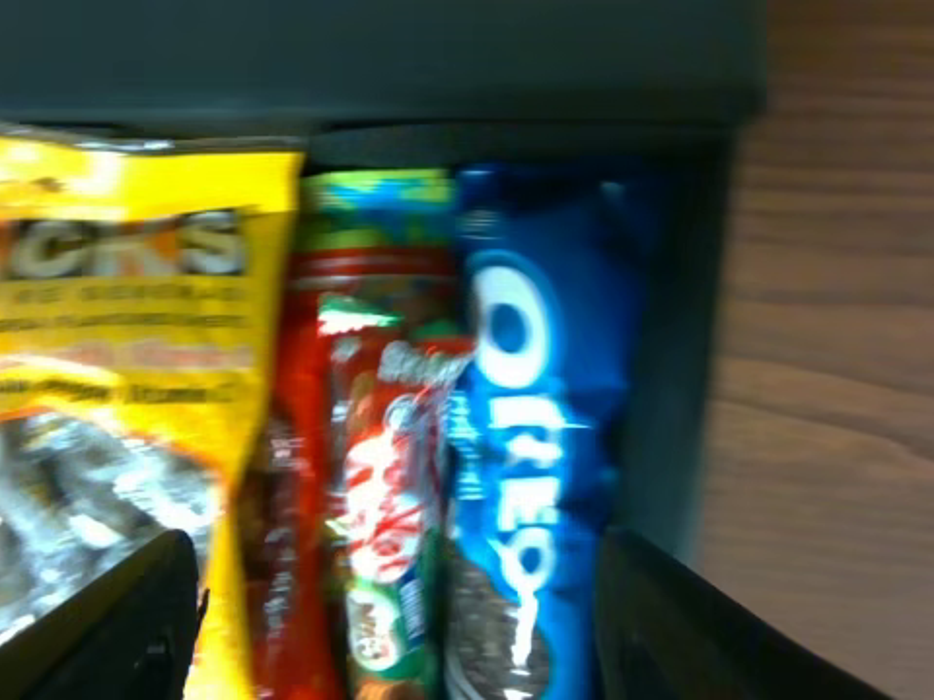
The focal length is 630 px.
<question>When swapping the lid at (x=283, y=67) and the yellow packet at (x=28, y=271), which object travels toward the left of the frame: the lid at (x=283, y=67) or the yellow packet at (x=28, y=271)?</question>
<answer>The lid.</answer>
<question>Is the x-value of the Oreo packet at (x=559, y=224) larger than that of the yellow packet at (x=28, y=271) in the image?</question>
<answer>Yes.</answer>
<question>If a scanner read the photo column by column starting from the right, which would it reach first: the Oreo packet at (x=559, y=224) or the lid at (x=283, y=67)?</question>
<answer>The Oreo packet.</answer>
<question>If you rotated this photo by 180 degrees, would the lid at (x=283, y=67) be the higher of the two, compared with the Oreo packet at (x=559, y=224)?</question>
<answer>No.</answer>
